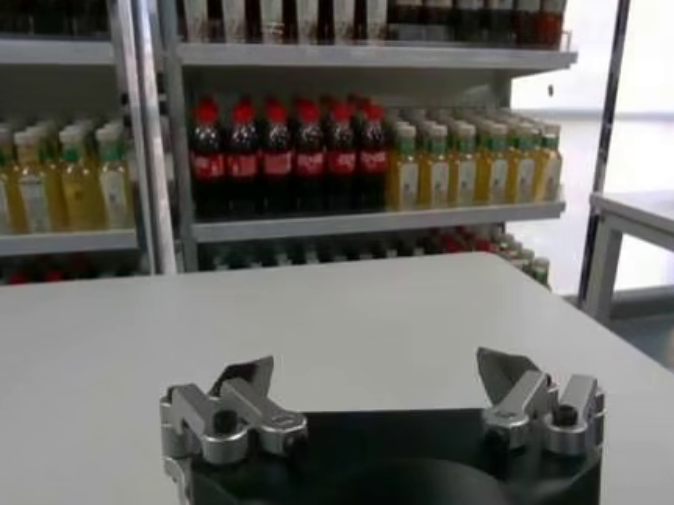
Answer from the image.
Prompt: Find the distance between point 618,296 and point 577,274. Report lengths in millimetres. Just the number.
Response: 333

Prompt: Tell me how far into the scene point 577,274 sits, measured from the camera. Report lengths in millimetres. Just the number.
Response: 2025

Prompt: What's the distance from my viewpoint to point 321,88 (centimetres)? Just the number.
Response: 141.3

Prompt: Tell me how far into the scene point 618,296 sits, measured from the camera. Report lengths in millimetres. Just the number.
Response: 2197

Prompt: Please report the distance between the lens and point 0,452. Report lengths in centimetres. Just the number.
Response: 35.3

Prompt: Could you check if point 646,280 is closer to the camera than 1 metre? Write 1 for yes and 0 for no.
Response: 0

